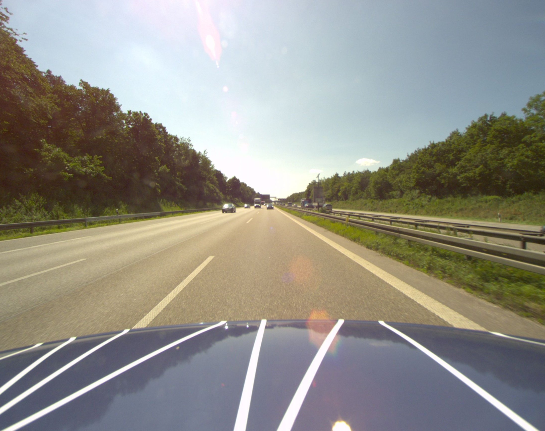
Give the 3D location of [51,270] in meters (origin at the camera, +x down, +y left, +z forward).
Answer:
(1.47, 5.98, 6.00)

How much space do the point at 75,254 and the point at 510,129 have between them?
2124 inches

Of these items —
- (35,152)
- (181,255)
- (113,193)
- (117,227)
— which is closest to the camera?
(181,255)

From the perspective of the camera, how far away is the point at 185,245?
9390mm

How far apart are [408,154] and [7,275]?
6825 centimetres

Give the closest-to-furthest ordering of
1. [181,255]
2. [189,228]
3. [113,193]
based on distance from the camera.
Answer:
[181,255], [189,228], [113,193]

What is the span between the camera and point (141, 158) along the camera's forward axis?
39.9m

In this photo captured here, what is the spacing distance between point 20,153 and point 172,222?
14.5m

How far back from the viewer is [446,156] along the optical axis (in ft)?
132

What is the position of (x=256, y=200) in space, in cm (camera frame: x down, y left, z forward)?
(-523, 566, 7718)

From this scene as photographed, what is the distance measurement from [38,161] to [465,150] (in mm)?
58819

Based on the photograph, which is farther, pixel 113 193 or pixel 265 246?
pixel 113 193

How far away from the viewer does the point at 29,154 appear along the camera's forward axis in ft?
64.5

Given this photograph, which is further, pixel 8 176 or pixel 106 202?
pixel 106 202

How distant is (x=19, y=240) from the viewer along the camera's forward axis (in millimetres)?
11628

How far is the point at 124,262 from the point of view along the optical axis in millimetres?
6788

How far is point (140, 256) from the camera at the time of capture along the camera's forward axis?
7593mm

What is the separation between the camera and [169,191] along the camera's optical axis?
4941 centimetres

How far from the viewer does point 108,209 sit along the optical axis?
23.9m

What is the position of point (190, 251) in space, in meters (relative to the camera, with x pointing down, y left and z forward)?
(1.27, 2.96, 8.09)

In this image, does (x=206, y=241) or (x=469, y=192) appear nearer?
(x=206, y=241)

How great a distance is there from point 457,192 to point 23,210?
52.9m

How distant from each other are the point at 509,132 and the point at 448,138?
33.5ft
